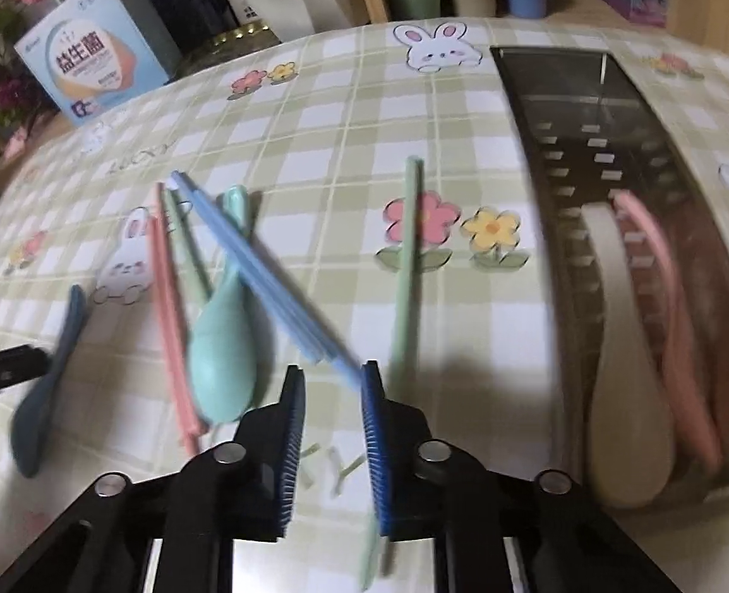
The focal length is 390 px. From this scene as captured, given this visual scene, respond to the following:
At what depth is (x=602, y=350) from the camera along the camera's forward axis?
5.41 inches

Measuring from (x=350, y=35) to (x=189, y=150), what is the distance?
0.664ft

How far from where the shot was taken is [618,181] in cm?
19.2

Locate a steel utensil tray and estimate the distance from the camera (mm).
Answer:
(628, 164), 196 mm

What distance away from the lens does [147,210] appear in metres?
0.28

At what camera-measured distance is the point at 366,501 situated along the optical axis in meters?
0.14

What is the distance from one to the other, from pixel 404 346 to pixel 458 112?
0.584 feet

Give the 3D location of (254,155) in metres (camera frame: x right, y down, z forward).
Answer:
(-0.083, -0.108, 0.275)

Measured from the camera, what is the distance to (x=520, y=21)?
1.038 ft

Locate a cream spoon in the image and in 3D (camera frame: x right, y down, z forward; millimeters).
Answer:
(625,372), at (103, 30, 127)

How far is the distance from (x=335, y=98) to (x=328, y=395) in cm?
24.0

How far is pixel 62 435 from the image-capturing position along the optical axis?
0.600 ft

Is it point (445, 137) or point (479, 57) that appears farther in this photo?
point (479, 57)

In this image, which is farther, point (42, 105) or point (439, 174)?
point (42, 105)

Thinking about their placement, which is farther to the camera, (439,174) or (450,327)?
(439,174)

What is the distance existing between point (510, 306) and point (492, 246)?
0.115 ft

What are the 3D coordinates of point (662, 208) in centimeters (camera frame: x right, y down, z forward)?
(17.6, -4.9, 17.5)

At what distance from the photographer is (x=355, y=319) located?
0.18m

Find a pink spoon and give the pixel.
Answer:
(673, 334)

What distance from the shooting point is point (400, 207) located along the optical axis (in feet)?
0.71

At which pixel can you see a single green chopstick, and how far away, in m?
[409,258], 0.196 m
